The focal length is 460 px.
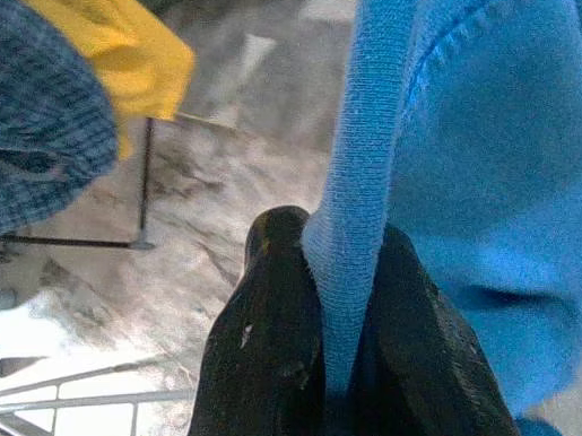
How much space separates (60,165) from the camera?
69.8cm

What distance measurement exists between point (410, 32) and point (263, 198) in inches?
37.63

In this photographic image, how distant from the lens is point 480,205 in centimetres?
11.1

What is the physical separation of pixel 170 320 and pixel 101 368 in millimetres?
263

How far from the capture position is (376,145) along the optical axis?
0.199 feet

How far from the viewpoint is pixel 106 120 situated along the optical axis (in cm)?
73.3

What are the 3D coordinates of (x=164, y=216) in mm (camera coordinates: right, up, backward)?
(-330, 5, -1197)

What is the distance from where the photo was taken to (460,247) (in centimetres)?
11.4

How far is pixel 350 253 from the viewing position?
62mm

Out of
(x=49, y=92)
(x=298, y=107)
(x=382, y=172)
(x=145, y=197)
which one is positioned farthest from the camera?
(x=145, y=197)

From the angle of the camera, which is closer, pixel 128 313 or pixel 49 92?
pixel 49 92

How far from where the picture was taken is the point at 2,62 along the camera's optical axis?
60.9cm

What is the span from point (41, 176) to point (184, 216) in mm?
485

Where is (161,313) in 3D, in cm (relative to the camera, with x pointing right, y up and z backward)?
(-32.5, -23.8, -115.3)

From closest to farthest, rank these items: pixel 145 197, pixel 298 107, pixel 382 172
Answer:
pixel 382 172, pixel 298 107, pixel 145 197

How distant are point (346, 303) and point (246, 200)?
3.236 ft

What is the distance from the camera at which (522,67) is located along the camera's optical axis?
3.81 inches

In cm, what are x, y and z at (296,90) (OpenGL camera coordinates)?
(1.3, 28.3, -100.5)

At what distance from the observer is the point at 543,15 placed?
0.091 metres

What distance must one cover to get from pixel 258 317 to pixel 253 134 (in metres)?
1.023

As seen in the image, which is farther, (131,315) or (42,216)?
(131,315)

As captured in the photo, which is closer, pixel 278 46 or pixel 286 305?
pixel 286 305

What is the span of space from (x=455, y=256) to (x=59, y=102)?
0.712 meters
